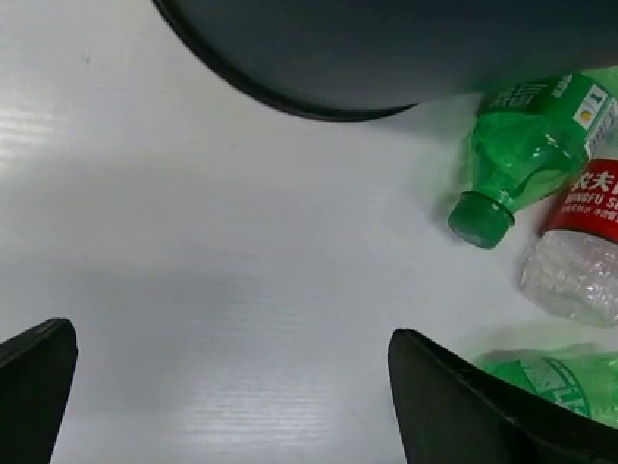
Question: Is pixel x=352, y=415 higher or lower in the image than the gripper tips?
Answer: In the image, pixel x=352, y=415 appears lower than the gripper tips.

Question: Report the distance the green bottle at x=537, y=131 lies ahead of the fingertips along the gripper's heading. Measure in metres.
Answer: 0.163 m or so.

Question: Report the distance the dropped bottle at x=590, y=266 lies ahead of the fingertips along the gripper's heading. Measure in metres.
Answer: 0.129 m or so.

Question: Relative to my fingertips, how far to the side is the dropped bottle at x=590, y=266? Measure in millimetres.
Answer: Estimate: 197 mm to the right.

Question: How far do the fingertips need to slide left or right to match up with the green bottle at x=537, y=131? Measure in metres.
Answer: 0.152 m to the right or so.

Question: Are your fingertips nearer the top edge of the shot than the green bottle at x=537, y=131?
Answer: No.

